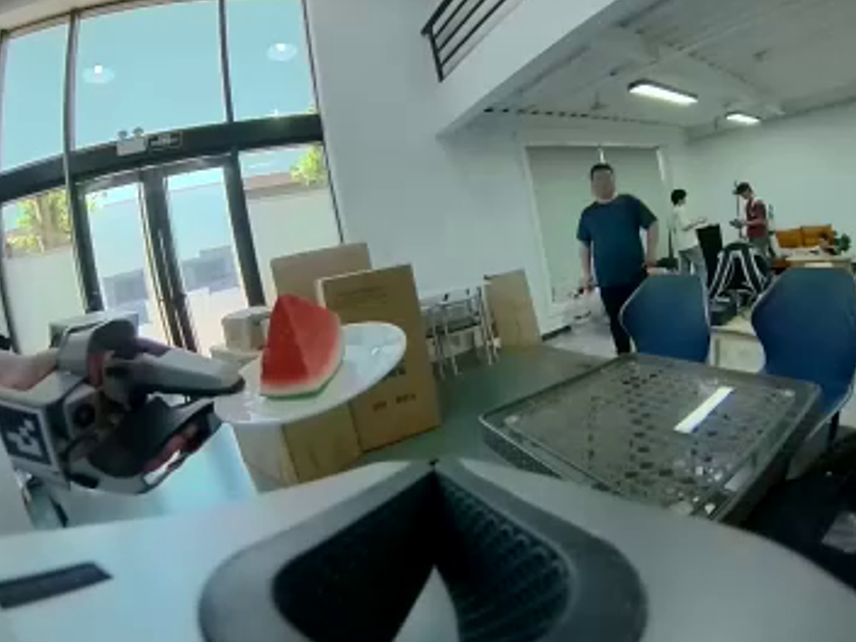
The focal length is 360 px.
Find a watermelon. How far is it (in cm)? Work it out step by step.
Position in the image: (300, 344)
Endpoints: (263, 345), (339, 345)
Span in pixels = 339 - 263 = 76 px
True span: about 5.6 cm
Depth = focal length * true span / span in pixels = 360 * 5.6 / 76 = 26.5 cm
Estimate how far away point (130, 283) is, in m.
2.931
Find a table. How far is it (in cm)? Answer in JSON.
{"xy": [652, 414], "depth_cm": 77.1}
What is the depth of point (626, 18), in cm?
228.7
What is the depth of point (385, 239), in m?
3.788
